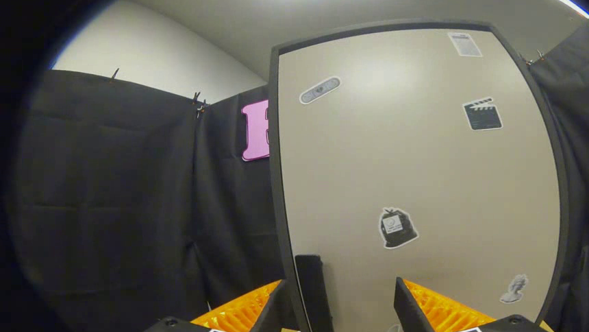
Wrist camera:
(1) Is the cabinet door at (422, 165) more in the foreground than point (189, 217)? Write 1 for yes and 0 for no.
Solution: 1
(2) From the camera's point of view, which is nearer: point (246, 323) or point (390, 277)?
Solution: Point (246, 323).
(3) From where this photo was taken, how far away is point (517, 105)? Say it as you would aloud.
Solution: Sixteen centimetres.
